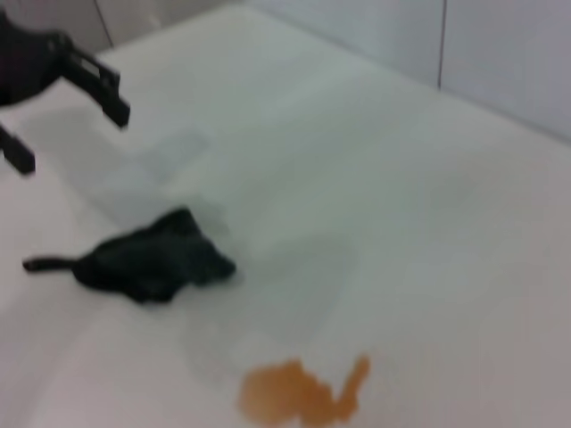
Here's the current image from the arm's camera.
How big is the depth gap between the point at 98,222 and the point at 106,350 in m? 0.103 meters.
checking depth order, the point at 289,117 or the point at 507,55 nearer the camera? The point at 507,55.
Please determine whether the point at 211,201 is closer to the camera than the point at 343,69. Write 1 for yes and 0 for no. 1
